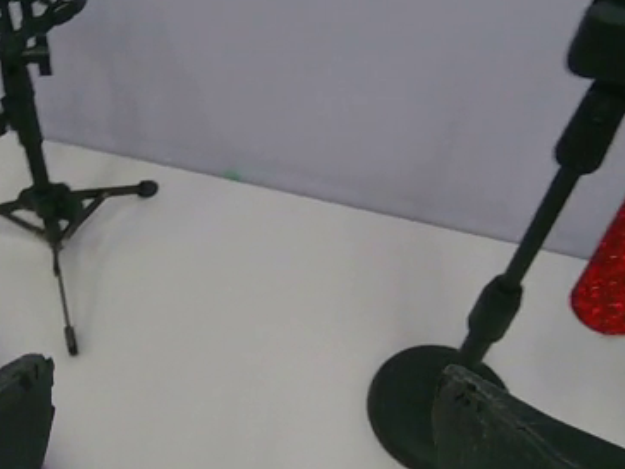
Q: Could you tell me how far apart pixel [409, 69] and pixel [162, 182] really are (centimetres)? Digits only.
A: 25.0
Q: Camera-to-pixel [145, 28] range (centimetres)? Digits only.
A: 58.7
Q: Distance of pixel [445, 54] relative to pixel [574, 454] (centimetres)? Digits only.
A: 49.4
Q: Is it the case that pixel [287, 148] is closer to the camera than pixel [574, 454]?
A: No.
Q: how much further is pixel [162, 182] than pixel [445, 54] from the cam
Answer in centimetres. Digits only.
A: 9.4
